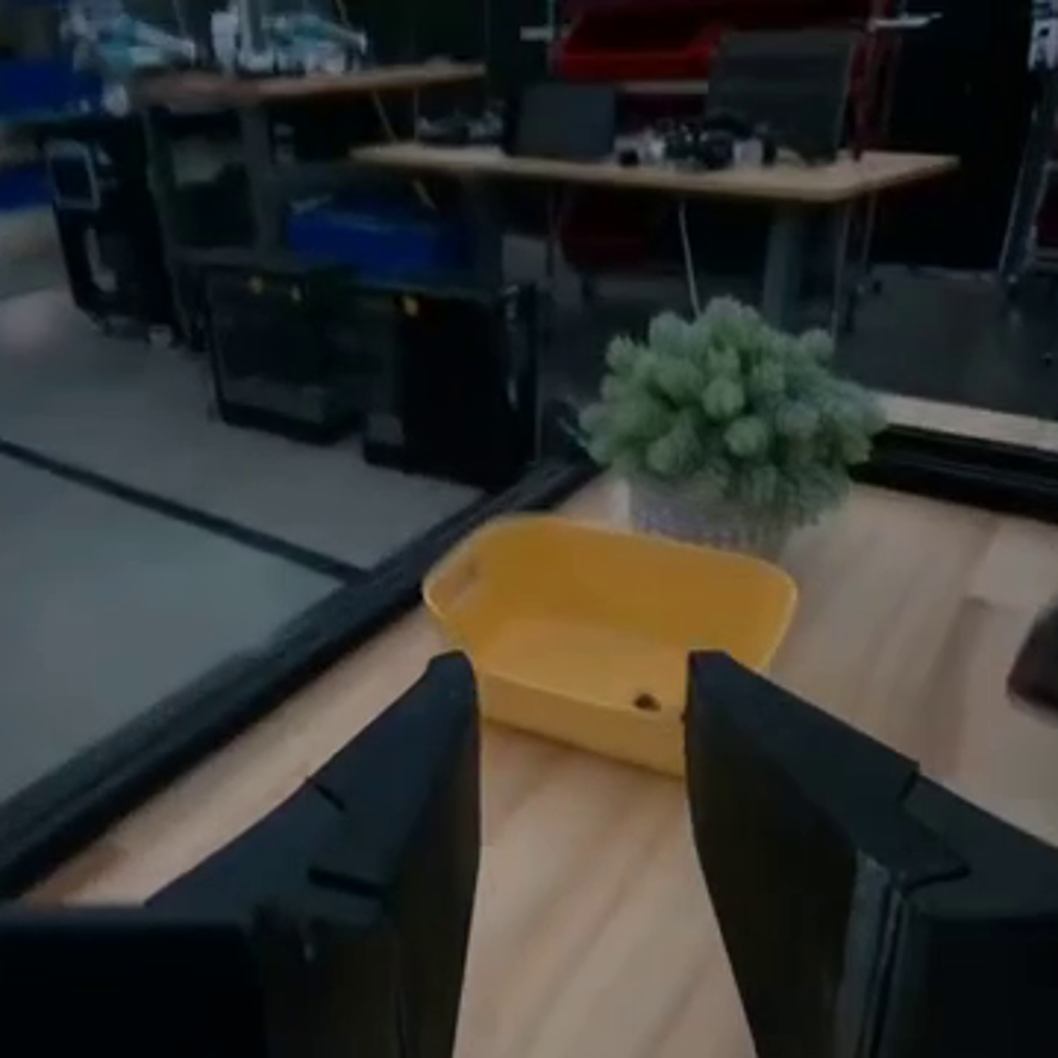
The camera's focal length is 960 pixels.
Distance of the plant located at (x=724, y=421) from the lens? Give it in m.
roughly 0.476 m
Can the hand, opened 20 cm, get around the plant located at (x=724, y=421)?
yes
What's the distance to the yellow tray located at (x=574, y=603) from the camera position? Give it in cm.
roughly 49.3 cm
